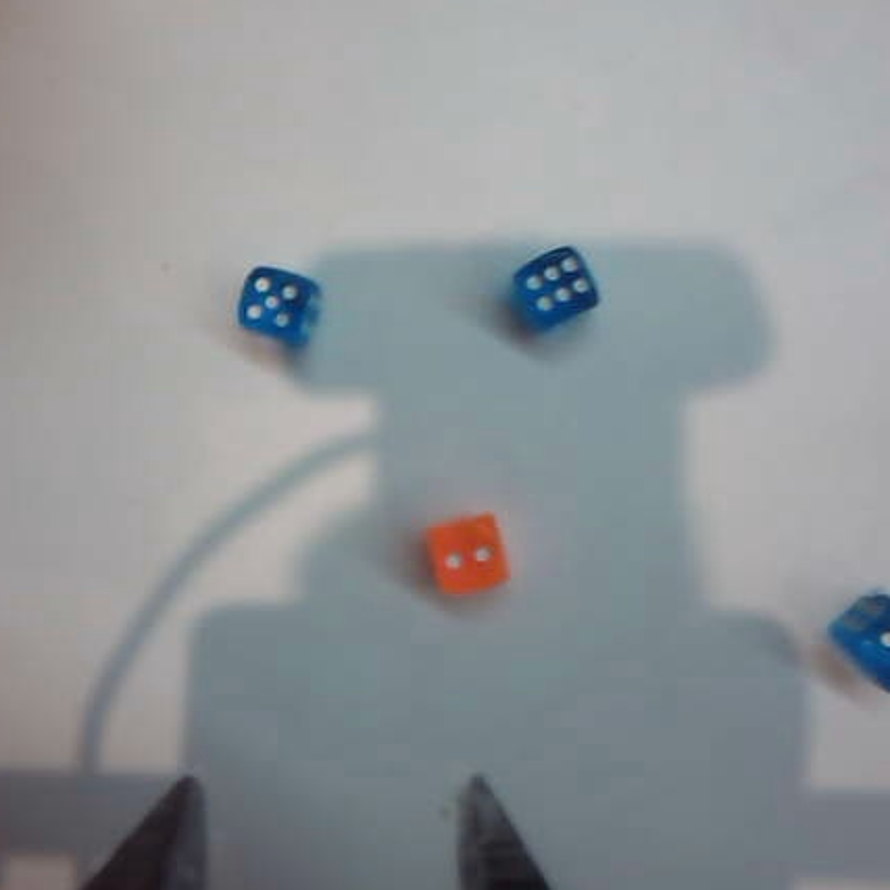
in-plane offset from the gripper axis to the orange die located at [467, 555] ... right by 1.5 cm / down by 2.2 cm
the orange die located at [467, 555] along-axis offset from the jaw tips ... 6.0 cm
